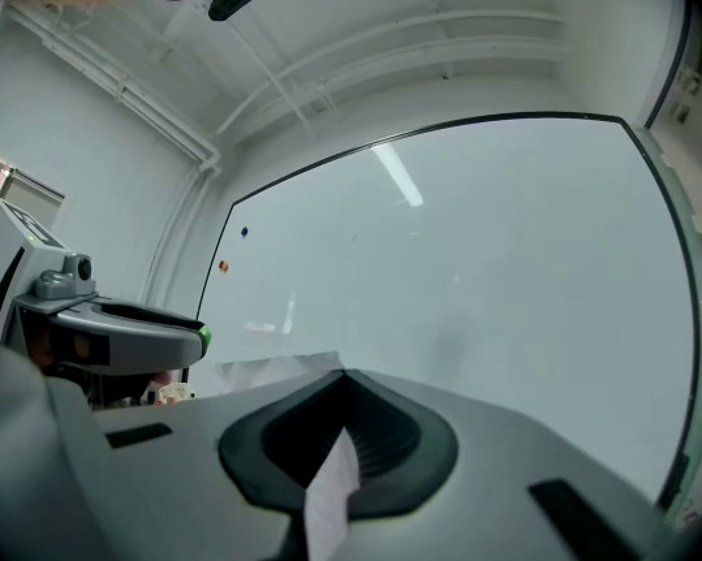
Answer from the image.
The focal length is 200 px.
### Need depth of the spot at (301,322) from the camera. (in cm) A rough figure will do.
34

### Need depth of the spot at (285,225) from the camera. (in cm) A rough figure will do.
45

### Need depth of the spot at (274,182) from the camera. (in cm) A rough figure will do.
56

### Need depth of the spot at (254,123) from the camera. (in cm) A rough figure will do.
178

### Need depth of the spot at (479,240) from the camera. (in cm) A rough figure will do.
23

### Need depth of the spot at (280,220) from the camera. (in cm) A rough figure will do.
47

